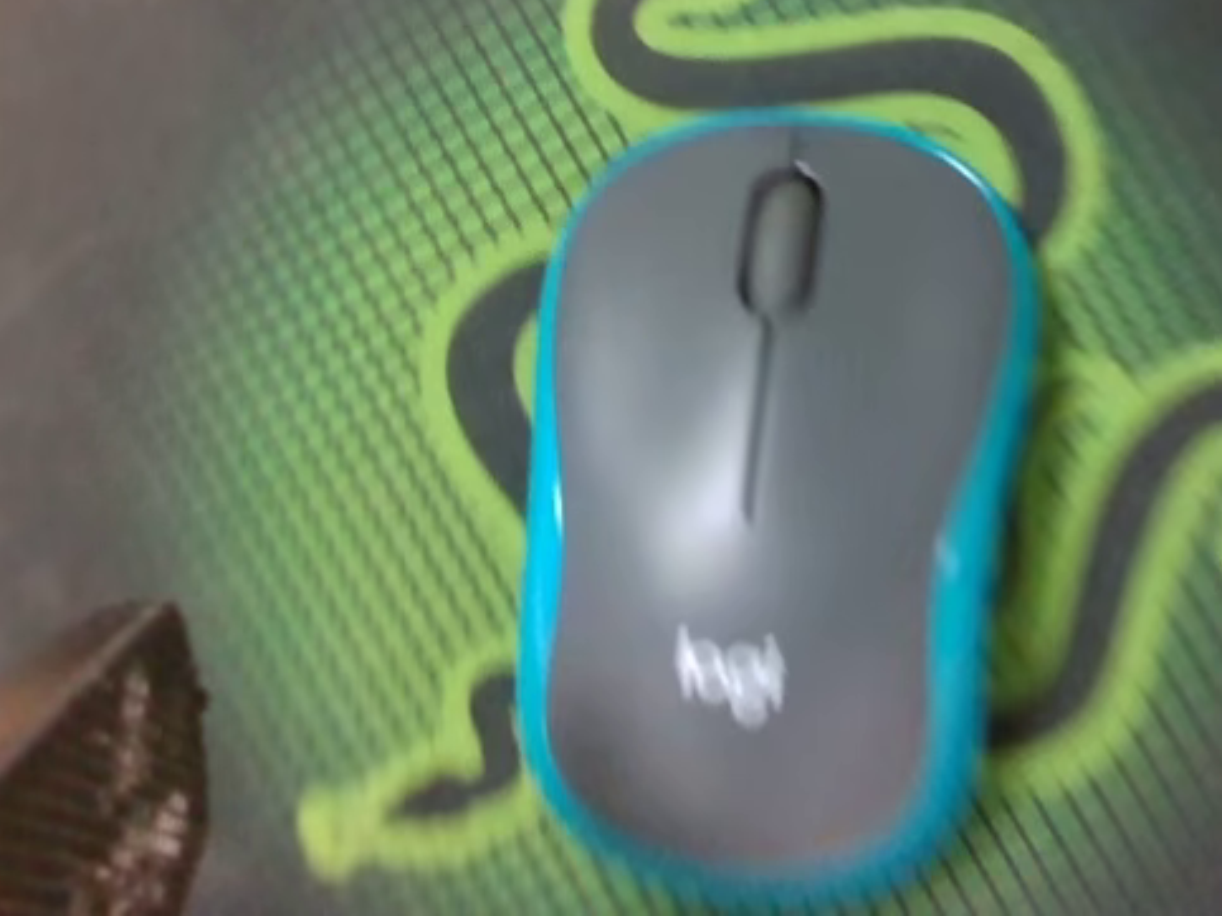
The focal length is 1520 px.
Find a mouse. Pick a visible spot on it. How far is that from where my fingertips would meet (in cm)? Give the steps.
Where the fingertips would meet: pixel (782, 710), depth ~ 12.0 cm
Mouse: pixel (783, 385), depth ~ 16.7 cm
Ahead = object depth - fingertip depth = 16.7 - 12.0 = 4.7 cm
Right of the fingertips ~ 0.2 cm
Down from the fingertips ~ -2.3 cm
Total distance = sqrt(ahead**2 + right**2 + down**2) = sqrt(4.7**2 + 0.2**2 + (-2.3)**2) = 5.2 cm
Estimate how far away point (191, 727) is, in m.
0.118
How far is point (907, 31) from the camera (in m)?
0.202
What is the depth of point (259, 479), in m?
0.201
